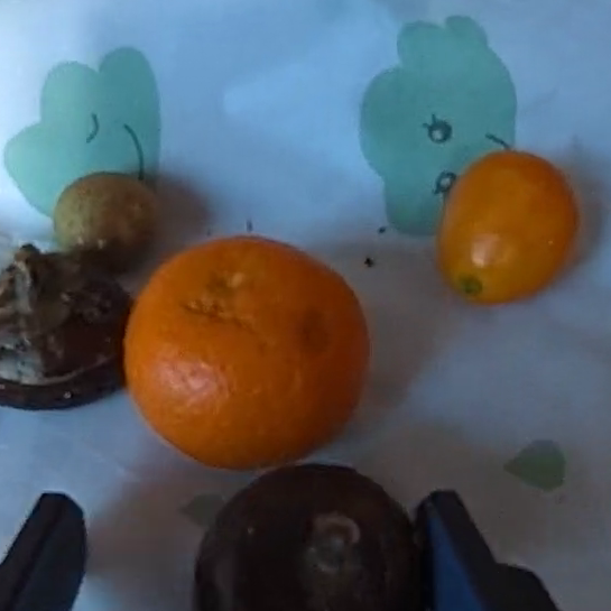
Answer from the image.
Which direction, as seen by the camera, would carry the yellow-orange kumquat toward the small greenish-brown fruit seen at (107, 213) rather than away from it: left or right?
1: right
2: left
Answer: 2
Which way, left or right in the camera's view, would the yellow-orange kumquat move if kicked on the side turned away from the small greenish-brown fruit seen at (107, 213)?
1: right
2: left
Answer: 2
